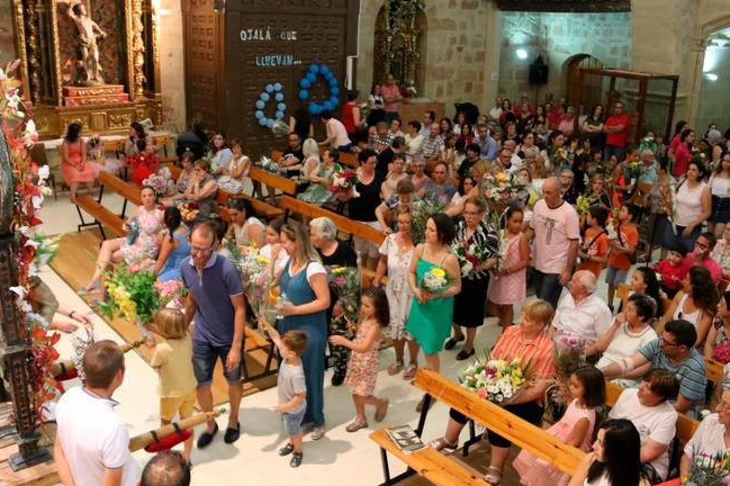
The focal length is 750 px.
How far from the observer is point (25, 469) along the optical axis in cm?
519

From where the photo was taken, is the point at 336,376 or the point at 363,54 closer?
the point at 336,376

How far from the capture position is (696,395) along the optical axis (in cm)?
523

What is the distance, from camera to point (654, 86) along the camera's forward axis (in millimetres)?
15748

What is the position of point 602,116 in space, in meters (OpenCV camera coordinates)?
(4.92, -2.63, 15.61)

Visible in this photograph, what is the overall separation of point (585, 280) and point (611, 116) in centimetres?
893

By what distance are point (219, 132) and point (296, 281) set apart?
9.36 m

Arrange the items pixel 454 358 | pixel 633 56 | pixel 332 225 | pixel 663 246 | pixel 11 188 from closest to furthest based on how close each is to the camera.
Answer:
pixel 11 188 → pixel 332 225 → pixel 454 358 → pixel 663 246 → pixel 633 56

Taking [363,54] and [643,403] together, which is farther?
[363,54]

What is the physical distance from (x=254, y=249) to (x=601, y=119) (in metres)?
10.4

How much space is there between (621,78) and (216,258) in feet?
42.0

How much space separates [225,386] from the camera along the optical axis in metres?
6.88

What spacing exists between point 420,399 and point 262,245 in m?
2.11

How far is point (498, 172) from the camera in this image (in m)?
8.92

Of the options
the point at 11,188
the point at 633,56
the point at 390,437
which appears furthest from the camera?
the point at 633,56

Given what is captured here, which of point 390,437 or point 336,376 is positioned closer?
point 390,437

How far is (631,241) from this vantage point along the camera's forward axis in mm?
7985

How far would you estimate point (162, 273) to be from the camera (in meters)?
7.43

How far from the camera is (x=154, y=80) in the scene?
48.9 ft

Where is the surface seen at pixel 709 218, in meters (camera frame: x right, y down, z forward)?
(4.52, -0.32, 9.93)

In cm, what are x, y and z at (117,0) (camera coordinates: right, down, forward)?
(-479, -469, 1445)

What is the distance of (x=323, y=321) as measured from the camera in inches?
231

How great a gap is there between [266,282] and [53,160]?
8.35 metres
